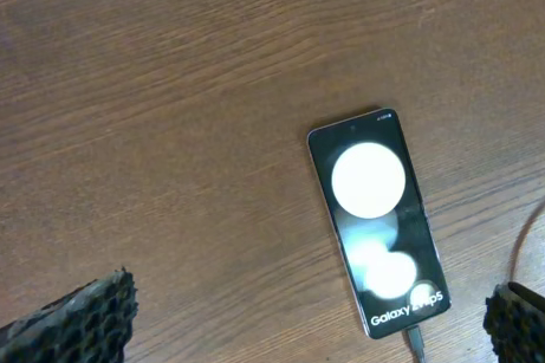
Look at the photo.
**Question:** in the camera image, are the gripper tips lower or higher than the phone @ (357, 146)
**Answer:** Lower

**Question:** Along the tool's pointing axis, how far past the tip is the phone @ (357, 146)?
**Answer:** About 0.190 m

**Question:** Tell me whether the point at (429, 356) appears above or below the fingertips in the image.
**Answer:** Below

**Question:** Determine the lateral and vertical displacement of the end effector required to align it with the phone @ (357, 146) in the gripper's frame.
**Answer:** Right: 0.028 m and down: 0.041 m

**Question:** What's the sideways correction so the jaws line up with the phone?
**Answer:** Right: 0.028 m

